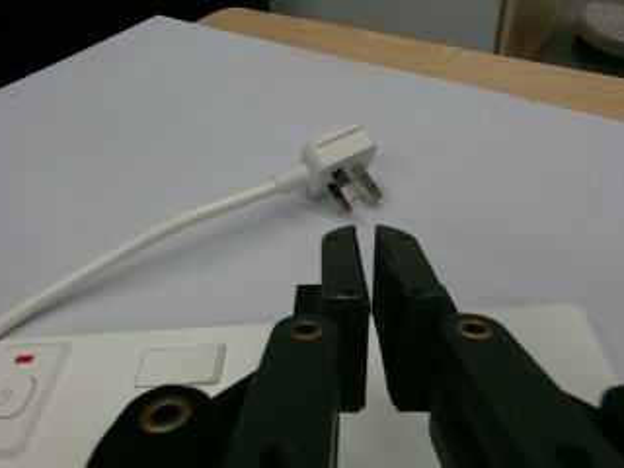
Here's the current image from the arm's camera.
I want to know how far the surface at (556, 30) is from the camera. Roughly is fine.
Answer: 1.56 m
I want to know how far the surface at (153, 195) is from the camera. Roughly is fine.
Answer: 0.25 m
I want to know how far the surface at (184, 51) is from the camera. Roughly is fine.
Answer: 0.39 m
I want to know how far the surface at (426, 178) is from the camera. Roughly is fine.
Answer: 0.23 m
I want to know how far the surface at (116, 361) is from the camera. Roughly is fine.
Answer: 0.15 m
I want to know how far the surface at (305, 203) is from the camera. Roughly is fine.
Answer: 0.23 m
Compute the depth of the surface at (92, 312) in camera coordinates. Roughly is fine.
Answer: 0.20 m
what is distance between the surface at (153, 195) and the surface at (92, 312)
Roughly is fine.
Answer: 0.08 m
